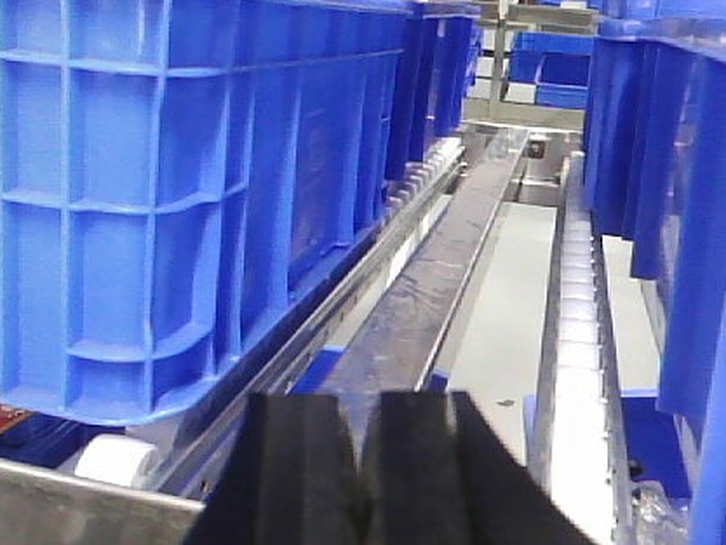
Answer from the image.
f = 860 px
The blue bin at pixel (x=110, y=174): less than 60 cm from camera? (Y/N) Y
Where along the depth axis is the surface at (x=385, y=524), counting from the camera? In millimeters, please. Around 86 mm.
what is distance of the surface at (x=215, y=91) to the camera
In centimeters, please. Estimated at 31.7 cm.
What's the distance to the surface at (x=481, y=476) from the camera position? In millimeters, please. Roughly 93 mm from the viewpoint.
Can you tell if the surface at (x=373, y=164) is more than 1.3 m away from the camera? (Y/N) N
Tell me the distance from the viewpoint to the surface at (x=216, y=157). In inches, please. 12.9 in.
